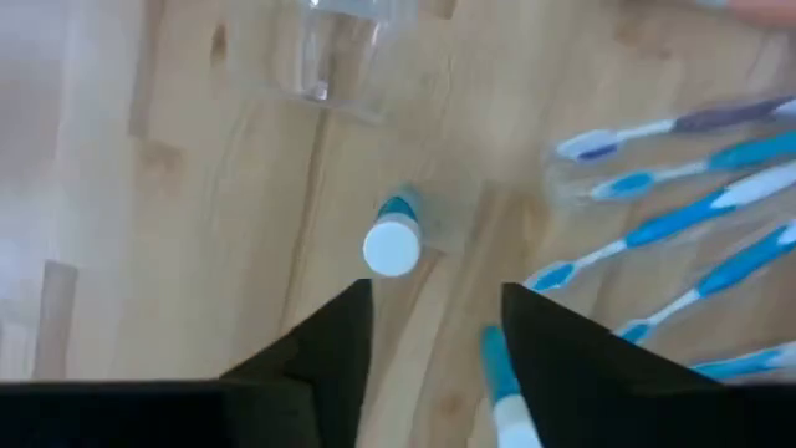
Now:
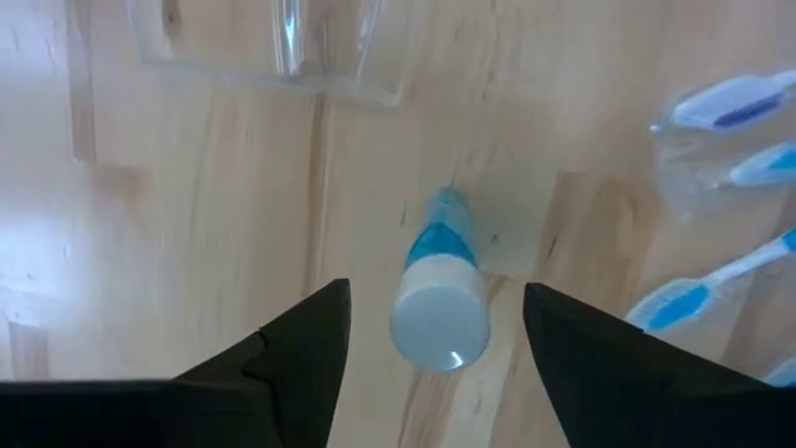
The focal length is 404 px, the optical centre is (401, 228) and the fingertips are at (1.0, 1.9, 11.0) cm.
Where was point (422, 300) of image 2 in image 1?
[384, 236]
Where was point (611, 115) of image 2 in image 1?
[520, 146]
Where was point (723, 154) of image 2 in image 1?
[586, 179]
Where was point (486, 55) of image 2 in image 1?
[442, 97]
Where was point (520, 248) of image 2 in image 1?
[455, 232]
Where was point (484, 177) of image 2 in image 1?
[434, 180]
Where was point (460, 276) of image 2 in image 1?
[408, 225]
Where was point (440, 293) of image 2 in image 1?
[395, 233]
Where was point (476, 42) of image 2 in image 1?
[436, 88]
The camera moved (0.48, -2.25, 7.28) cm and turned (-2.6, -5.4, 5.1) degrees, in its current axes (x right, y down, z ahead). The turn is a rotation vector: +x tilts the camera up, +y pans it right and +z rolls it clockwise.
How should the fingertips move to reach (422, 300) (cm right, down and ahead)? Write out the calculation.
Match in image 1: (384, 236)
Lens distortion: small
With the camera's turn undone = (384, 236) rotated by (2.6, 5.4, -5.1) degrees = (422, 217)
Disparity in y = 217 - 300 = -83 px
Pixels from centre = 217 - 228 = -11 px
Depth = (focal length * move down - pixels from centre * move ahead) / disparity = (404 * (-2.25) - (-11) * 7.28) / (-83) = (-909 - (-80.08)) / (-83) = -828.92 / (-83) = 10.0 cm
Right of the camera = (x - centre x) * depth / focal length = (422 - 401) * 10.0 / 404 = 0.5 cm
Down from the camera = (y - centre y) * depth / focal length = (300 - 228) * 10.0 / 404 = 1.8 cm
From the fingertips = (right, down, depth) - fingertips = (0.5, 1.8, 10.0) - (1.0, 1.9, 11.0) = (-0.5, -0.1, -1.0) cm
Would closing now pinch that exact spot? yes
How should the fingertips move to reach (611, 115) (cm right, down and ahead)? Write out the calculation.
Match in image 1: (520, 146)
Lens distortion: small
With the camera's turn undone = (520, 146) rotated by (2.6, 5.4, -5.1) degrees = (555, 111)
Disparity in x = 555 - 611 = -56 px
Pixels from centre = 555 - 401 = 154 px
Depth = (focal length * move right - pixels from centre * move ahead) / disparity = (404 * 0.48 - 154 * 7.28) / (-56) = (193.92 - 1121.12) / (-56) = -927.2 / (-56) = 16.6 cm
Right of the camera = (x - centre x) * depth / focal length = (611 - 401) * 16.6 / 404 = 8.6 cm
Down from the camera = (y - centre y) * depth / focal length = (115 - 228) * 16.6 / 404 = -4.6 cm
From the fingertips = (right, down, depth) - fingertips = (8.6, -4.6, 16.6) - (1.0, 1.9, 11.0) = (7.6, -6.5, 5.6) cm
Would closing now pinch that exact spot? no
